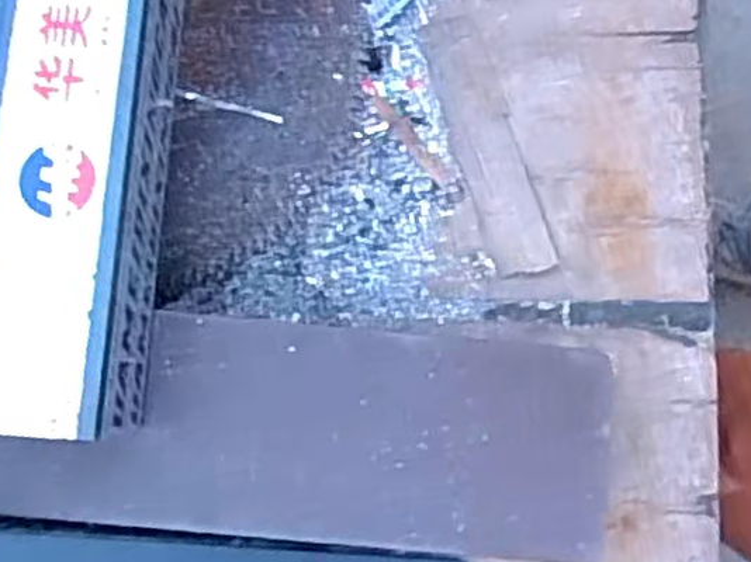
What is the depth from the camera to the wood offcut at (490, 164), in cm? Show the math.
Edges: (442, 20), (529, 275)
True size parallel to the image plane ~ 13.2 cm
Size in the image = sqrt((529 - 442)**2 + (275 - 20)**2) = 269 px
Focal length ~ 930 px
Depth = focal length * true size / size in the image = 930 * 13.2 / 269 = 45.6 cm
